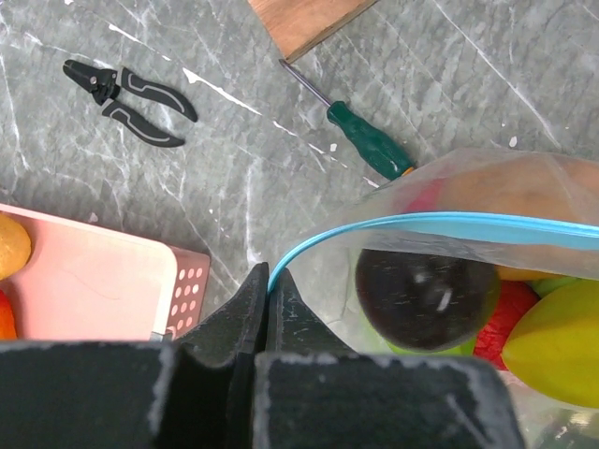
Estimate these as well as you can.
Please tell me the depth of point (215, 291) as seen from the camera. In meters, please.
0.372

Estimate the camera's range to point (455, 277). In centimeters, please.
16.8

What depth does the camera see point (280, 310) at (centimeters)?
9.9

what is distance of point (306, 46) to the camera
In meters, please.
0.358

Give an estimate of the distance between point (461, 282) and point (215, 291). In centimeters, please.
25.3

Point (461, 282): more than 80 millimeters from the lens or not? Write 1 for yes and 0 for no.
1

